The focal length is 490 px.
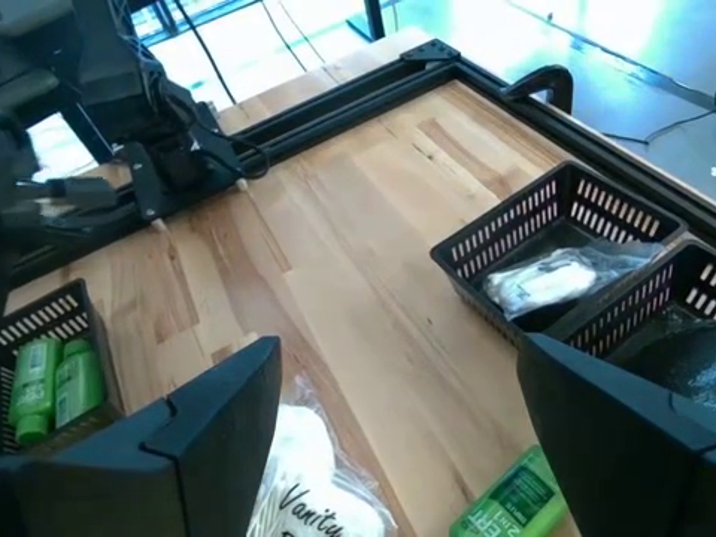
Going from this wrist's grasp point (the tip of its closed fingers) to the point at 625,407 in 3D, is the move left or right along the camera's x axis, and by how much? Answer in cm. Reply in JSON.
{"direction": "right", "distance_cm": 2.7}

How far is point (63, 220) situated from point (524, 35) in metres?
2.383

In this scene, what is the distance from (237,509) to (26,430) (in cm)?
39.9

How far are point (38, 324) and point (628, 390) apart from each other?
503 millimetres

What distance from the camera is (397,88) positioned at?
613mm

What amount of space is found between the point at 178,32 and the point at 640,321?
3430mm

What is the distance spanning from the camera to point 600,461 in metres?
0.076

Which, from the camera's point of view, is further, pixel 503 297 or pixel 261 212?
pixel 261 212

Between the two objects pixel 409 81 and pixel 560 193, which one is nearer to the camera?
pixel 560 193

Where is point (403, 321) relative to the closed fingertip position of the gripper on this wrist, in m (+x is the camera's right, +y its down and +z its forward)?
(0.027, 0.026, 0.297)

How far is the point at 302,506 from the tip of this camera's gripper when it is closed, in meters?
0.226

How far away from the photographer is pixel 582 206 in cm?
41.6

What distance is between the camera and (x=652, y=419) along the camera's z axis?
2.57 inches

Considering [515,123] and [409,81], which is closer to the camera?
[515,123]

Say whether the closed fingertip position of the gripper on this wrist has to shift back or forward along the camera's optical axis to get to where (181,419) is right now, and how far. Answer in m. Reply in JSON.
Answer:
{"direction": "back", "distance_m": 0.043}

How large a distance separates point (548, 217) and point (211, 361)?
12.72 inches

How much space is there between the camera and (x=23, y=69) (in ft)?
2.588

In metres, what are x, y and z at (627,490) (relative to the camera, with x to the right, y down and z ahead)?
(0.040, 0.033, 0.070)

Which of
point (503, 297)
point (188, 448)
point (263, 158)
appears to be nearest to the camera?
point (188, 448)

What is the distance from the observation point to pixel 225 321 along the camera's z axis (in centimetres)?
44.8

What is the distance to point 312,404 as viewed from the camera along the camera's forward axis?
37.3 cm

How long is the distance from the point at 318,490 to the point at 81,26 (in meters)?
0.469

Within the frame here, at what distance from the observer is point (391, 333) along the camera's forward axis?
15.80 inches

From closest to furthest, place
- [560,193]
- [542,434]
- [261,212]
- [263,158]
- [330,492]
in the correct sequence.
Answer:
[542,434], [330,492], [560,193], [261,212], [263,158]

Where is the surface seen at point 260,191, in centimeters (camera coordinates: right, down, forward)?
(-11.3, -8.9, 56.2)

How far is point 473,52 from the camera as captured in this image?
91.25 inches

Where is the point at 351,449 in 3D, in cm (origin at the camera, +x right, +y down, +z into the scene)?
(-0.5, 13.0, 34.6)
